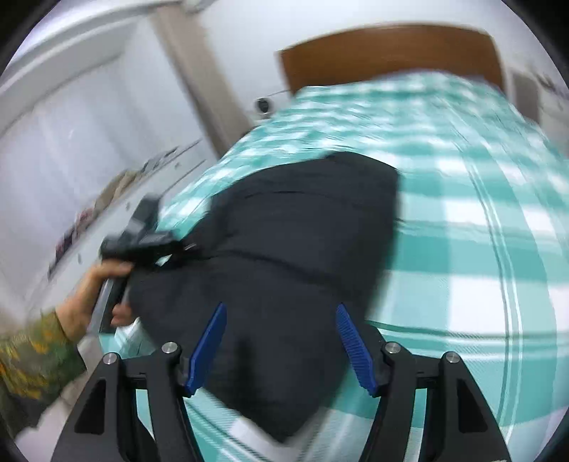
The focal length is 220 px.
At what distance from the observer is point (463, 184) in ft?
1.03

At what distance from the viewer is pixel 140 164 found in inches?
78.76

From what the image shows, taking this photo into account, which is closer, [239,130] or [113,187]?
[113,187]

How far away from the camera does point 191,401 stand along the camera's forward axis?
199 mm

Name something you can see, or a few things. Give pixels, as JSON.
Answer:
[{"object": "black puffer jacket", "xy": [285, 249]}, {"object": "bed", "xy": [480, 249]}]

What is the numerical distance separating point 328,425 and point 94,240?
191.3 centimetres

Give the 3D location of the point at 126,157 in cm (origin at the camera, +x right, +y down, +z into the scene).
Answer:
(-172.6, -98.0, 185.9)

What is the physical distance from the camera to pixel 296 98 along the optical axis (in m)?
1.35

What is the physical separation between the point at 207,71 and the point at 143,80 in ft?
2.44

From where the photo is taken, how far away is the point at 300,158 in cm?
61.9

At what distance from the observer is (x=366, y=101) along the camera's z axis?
3.353 ft

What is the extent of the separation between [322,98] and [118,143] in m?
2.15

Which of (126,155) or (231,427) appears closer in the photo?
(231,427)

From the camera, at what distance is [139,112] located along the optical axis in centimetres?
181.0

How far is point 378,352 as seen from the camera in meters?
0.07

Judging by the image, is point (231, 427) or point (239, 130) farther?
point (239, 130)

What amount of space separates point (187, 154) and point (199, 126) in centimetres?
34.5

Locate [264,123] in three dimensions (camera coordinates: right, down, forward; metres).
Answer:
(-0.116, -0.841, 1.341)
